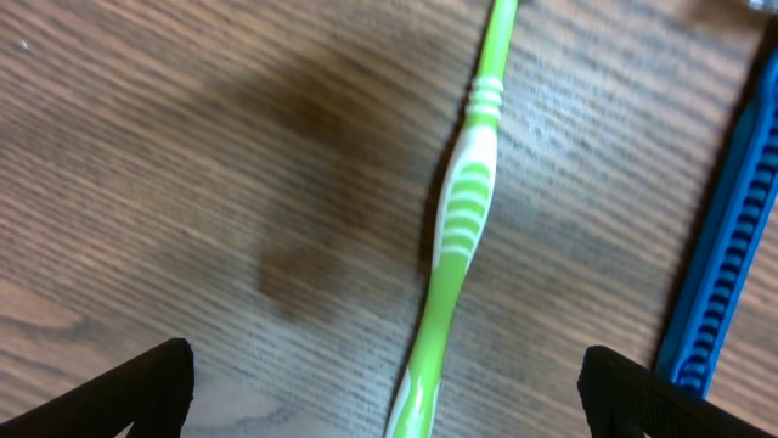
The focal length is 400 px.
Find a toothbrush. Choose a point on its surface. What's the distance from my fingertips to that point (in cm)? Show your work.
Where the fingertips would meet: pixel (386, 360), depth ≈ 9.5 cm
Toothbrush: pixel (468, 183), depth ≈ 10.2 cm
Ahead = object depth − fingertip depth = 10.2 − 9.5 = 0.7 cm
Right of the fingertips ≈ 2.1 cm
Down from the fingertips ≈ -4.3 cm
Distance = √(ahead² + right² + down²) = √(0.7² + 2.1² + (-4.3)²) = 4.8 cm
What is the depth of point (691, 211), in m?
0.111
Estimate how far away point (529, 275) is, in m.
0.117
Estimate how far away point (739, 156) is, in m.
0.103
